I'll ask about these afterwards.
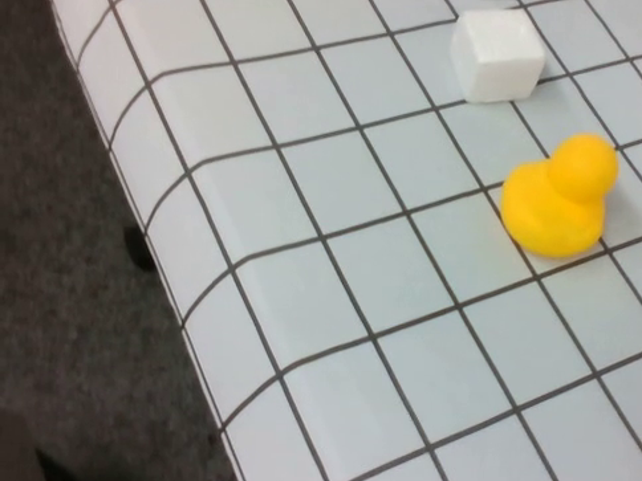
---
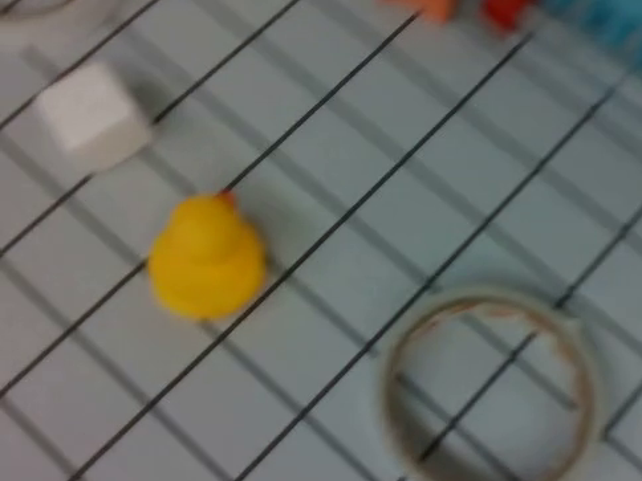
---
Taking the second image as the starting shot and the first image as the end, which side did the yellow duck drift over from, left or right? left
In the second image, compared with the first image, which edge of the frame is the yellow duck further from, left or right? right
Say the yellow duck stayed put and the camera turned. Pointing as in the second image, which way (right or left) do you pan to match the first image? left
